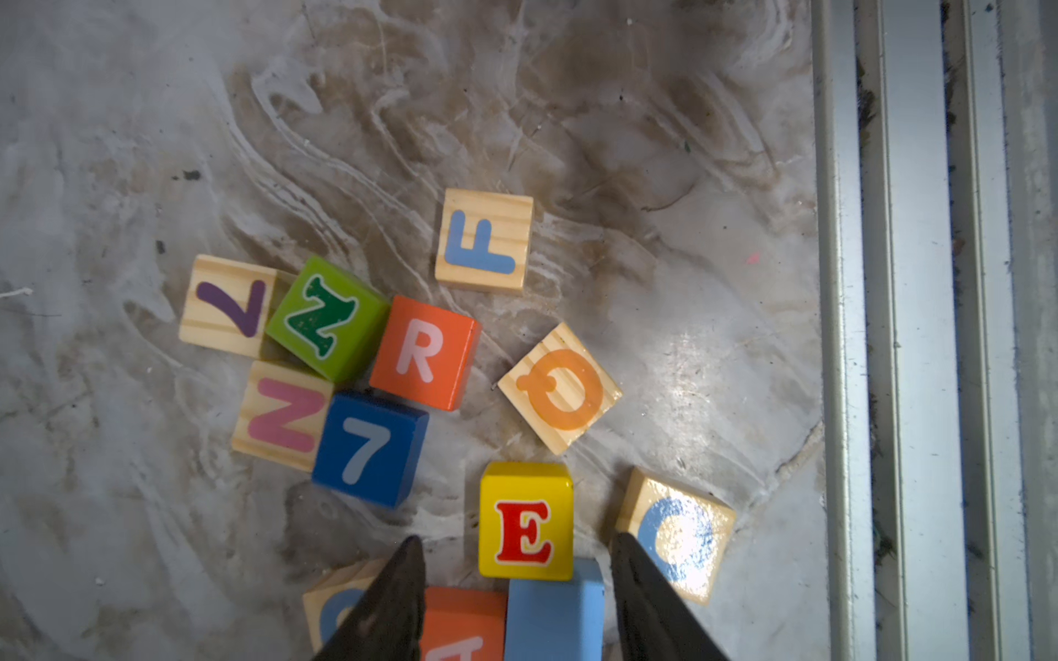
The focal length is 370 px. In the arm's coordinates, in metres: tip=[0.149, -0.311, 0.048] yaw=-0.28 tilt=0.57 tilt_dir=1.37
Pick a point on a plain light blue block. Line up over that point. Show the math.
Plain light blue block: at (556, 611)
Going straight down, the gripper lands at: (525, 533)
Gap right in the image ≈ 0.009 m
Gap up in the image ≈ -0.025 m
Image right, in the arm's axes = (cos(yaw), sin(yaw)) = (cos(-0.28), sin(-0.28)) = (0.961, -0.276)
Image up, in the arm's axes = (-sin(yaw), cos(yaw)) = (0.276, 0.961)
Move = gap right * image right + gap up * image up = 0.009 * (0.961, -0.276) + (-0.025) * (0.276, 0.961) = (0.002, -0.027) m
Goal = tip + move = (0.149, -0.311) + (0.002, -0.027) = (0.151, -0.338) m
Length of the move = sqrt(0.002^2 + (-0.027)^2) = 0.027 m
Lined up before the move (within 0.02 m)? 0.027 >= 0.02, so no
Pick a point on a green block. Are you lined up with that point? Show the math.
Green block: at (328, 320)
Going straight down, the gripper lands at: (525, 533)
Gap right in the image ≈ -0.063 m
Gap up in the image ≈ 0.060 m
Image right, in the arm's axes = (cos(yaw), sin(yaw)) = (cos(-0.28), sin(-0.28)) = (0.961, -0.276)
Image up, in the arm's axes = (-sin(yaw), cos(yaw)) = (0.276, 0.961)
Move = gap right * image right + gap up * image up = -0.063 * (0.961, -0.276) + 0.060 * (0.276, 0.961) = (-0.044, 0.075) m
Goal = tip + move = (0.149, -0.311) + (-0.044, 0.075) = (0.105, -0.236) m
Length of the move = sqrt((-0.044)^2 + 0.075^2) = 0.087 m
Lined up (within 0.02 m)? 0.087 >= 0.02, so no
